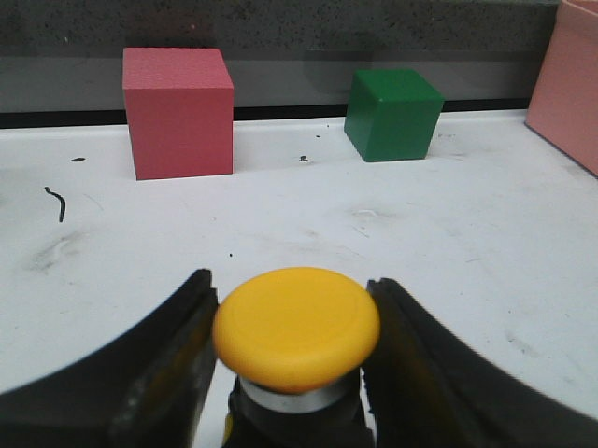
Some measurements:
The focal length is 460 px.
- Measure the red cube at (177, 89) for me, longest side.
- 3.2 inches.
- What's the minimum gripper opening that fits around the red cube at (177, 89)?
- 2.3 inches.
- Who's closer to the camera, the red cube at (177, 89) or the pink bin at (563, 106)?
- The red cube.
